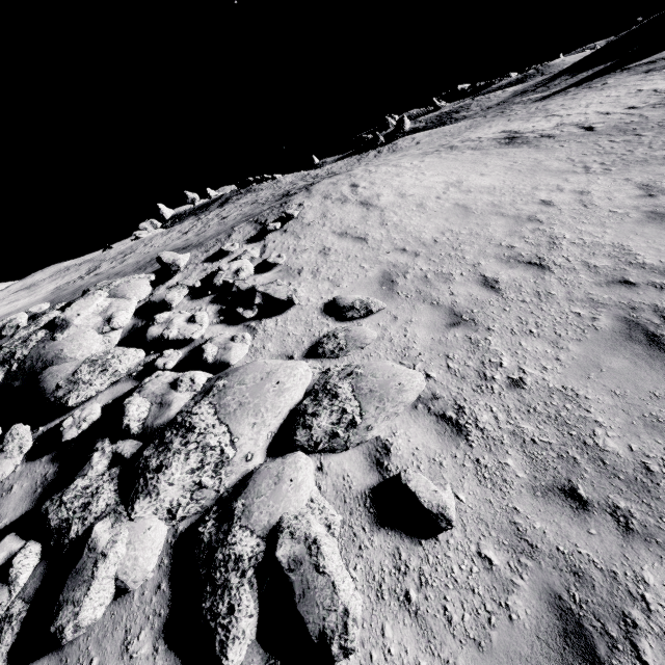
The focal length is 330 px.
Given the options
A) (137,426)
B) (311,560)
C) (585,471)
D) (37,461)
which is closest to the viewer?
(311,560)

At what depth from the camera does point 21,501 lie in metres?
5.00

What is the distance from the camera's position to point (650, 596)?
9.01 ft

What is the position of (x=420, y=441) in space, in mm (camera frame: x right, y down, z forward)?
(1138, 1407, 4309)

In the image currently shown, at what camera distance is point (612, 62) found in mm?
33312

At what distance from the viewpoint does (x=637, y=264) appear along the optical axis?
232 inches

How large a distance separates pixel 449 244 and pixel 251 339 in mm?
5055

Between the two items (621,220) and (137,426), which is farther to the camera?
(621,220)

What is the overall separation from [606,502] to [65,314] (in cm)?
1000

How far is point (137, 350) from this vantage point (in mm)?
6605

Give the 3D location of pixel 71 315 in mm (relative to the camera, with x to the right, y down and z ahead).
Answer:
(-5901, -387, 7508)

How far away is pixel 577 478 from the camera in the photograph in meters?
3.57

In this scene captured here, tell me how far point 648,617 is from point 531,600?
2.71 ft

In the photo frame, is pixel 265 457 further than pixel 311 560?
Yes

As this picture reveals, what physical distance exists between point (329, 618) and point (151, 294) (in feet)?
27.4

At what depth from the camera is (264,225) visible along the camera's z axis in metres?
11.3

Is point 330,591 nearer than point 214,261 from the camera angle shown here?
Yes

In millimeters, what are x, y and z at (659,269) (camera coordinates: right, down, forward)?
(5555, -1069, 5652)

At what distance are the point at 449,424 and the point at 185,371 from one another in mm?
4661

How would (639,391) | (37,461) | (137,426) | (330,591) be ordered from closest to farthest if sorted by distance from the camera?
1. (330,591)
2. (639,391)
3. (137,426)
4. (37,461)

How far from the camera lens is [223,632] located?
310 centimetres

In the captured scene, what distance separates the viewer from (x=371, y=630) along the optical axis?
9.93ft

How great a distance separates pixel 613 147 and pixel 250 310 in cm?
1359
